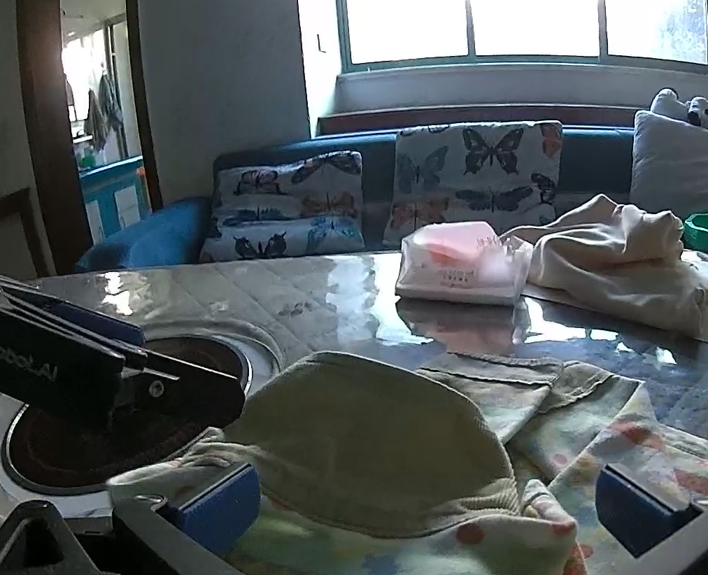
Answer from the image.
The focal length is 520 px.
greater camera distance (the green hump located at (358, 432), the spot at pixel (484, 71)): The spot at pixel (484, 71).
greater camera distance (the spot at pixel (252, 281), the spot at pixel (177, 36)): The spot at pixel (177, 36).
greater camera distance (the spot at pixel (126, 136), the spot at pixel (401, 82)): The spot at pixel (126, 136).
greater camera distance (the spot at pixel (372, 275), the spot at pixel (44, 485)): The spot at pixel (372, 275).
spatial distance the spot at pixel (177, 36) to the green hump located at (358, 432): 2.38 meters.
